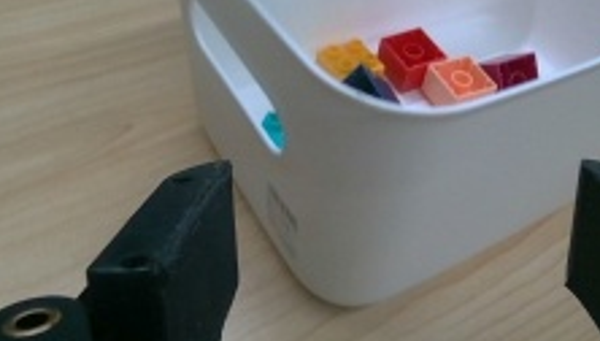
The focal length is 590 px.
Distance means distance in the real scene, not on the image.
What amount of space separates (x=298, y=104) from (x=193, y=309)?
0.114 metres

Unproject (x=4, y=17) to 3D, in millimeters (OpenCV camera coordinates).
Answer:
(-190, -99, 395)

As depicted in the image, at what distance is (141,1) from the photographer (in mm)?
415

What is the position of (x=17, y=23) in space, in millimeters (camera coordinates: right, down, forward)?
(-181, -95, 392)

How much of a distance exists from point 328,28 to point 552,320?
0.214 m

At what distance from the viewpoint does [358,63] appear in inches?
13.82

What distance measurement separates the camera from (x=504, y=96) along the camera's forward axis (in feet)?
0.546

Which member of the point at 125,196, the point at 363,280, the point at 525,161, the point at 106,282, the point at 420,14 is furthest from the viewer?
the point at 420,14

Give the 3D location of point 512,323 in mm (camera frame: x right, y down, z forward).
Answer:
(106, 76, 283)

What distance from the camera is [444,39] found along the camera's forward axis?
40.4cm

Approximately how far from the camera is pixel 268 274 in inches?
11.49

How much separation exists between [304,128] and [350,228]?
4.5 cm

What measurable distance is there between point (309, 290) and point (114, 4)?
24.9cm

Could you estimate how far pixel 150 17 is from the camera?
406 mm

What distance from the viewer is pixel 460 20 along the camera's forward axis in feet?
1.358

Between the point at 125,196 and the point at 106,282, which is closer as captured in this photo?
the point at 106,282

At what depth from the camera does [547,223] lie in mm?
321

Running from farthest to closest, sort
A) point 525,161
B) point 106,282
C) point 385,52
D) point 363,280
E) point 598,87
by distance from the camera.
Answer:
point 385,52
point 363,280
point 525,161
point 598,87
point 106,282

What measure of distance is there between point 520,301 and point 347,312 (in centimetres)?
9.0

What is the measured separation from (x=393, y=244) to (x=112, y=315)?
0.163 metres

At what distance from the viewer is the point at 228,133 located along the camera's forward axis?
0.920 ft

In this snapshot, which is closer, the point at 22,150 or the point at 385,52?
the point at 22,150

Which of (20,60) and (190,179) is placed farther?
(20,60)
